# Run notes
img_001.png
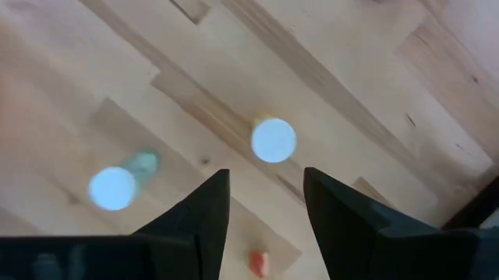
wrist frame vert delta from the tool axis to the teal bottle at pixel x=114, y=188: Down by 2.8 cm
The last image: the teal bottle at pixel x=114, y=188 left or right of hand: Left
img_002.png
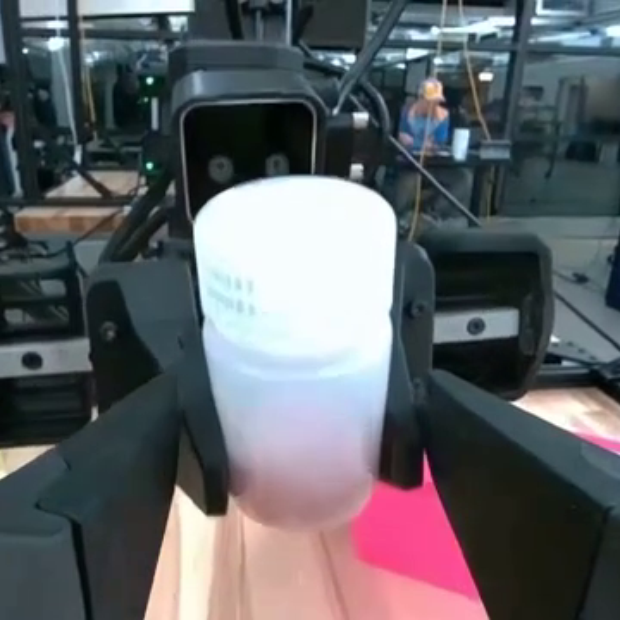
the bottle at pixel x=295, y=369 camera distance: 8.8 cm
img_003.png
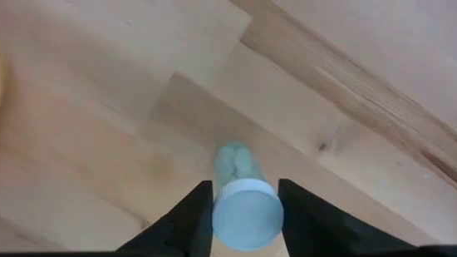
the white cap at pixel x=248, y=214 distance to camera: 9.8 cm
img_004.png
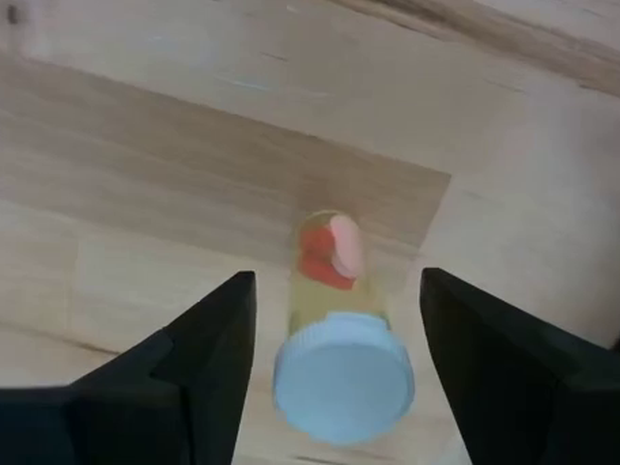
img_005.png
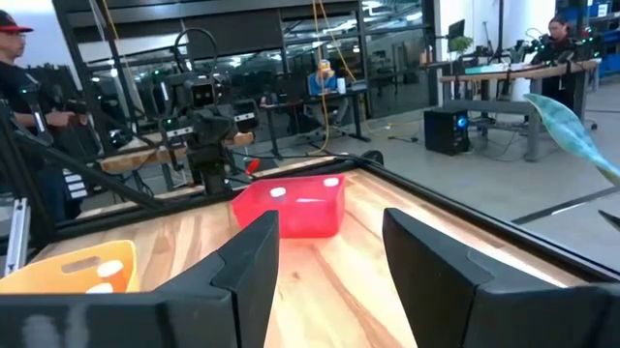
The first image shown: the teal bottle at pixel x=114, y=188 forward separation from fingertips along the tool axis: 3.9 cm
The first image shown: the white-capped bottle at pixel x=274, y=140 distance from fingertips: 4.5 cm
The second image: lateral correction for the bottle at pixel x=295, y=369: Left by 0.5 cm
